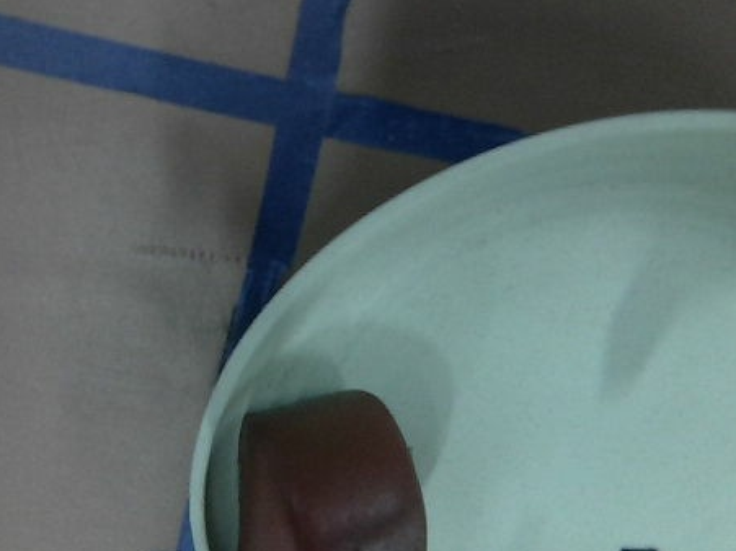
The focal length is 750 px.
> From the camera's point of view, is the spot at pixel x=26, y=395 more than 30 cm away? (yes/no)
No
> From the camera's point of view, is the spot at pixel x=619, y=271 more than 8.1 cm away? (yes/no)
Yes
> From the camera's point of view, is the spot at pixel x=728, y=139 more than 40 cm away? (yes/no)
No
